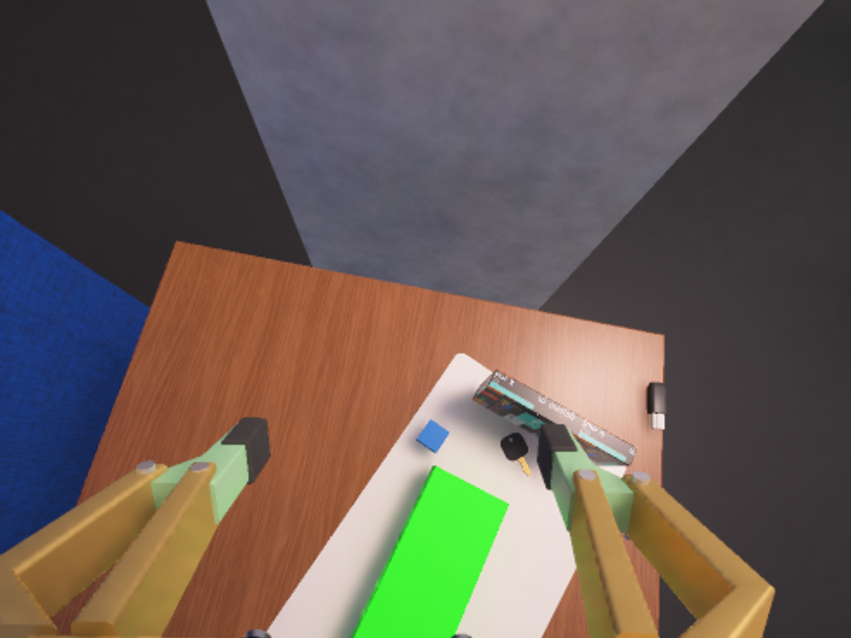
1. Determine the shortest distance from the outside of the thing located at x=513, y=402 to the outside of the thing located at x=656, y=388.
6.2 cm
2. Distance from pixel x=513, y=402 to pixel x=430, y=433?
8.7 cm
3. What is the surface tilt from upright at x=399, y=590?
90 deg
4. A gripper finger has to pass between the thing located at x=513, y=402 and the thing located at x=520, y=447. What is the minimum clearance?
0.6 cm
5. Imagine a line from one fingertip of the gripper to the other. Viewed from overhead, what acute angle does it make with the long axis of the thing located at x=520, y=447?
63 deg
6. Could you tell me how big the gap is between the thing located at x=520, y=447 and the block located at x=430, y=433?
5.2 cm
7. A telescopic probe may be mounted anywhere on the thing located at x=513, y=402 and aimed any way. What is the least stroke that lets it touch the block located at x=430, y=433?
4.1 cm
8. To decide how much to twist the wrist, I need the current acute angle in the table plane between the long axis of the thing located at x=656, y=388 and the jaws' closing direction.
85 deg
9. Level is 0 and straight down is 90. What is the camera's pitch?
72 deg
